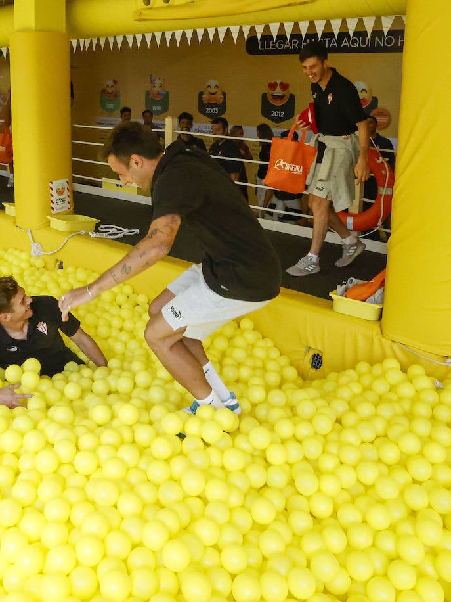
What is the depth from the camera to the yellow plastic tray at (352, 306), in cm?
368.8
